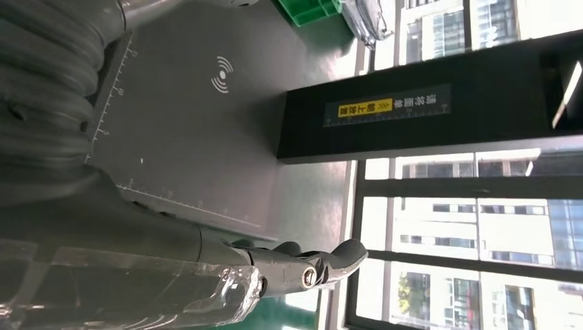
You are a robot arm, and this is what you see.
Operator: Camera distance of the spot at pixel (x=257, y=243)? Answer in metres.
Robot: 0.522 metres.
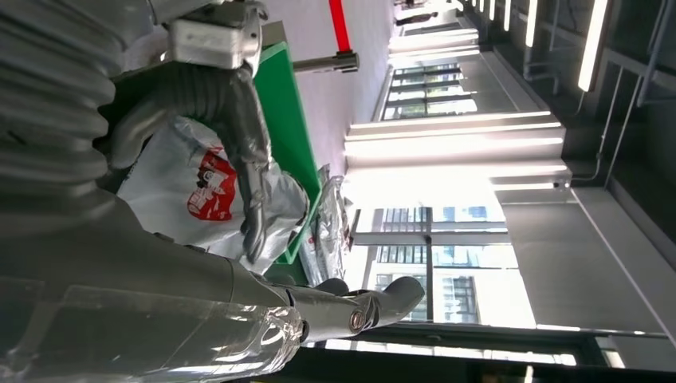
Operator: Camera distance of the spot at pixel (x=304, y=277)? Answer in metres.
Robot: 1.074 metres.
